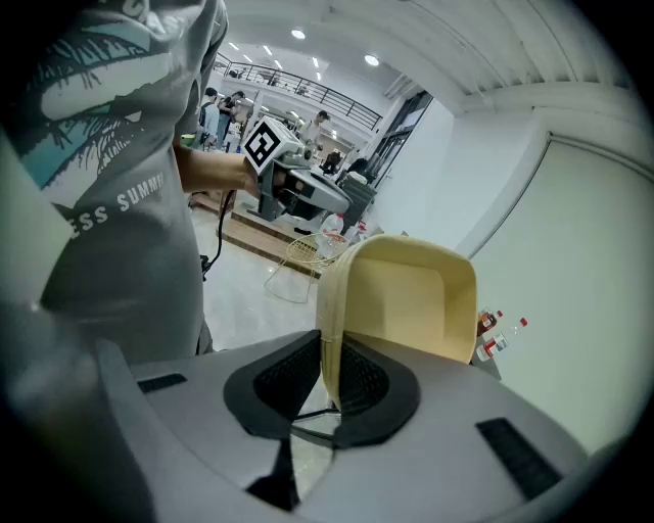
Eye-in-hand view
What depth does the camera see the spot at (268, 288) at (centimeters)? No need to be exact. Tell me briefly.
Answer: From the viewpoint of this photo, the spot at (268, 288) is 149 centimeters away.
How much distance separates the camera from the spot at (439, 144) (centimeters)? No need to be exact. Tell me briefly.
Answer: Relative to the camera, the spot at (439, 144) sits at a depth of 143 centimeters.
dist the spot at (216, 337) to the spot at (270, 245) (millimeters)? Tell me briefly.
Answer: The Euclidean distance from the spot at (216, 337) to the spot at (270, 245) measures 1167 millimeters.
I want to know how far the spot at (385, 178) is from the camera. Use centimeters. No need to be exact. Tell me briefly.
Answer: The spot at (385, 178) sits 266 centimeters from the camera.
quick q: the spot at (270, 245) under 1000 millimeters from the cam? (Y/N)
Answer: N
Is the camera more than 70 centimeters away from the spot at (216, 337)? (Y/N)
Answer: Y
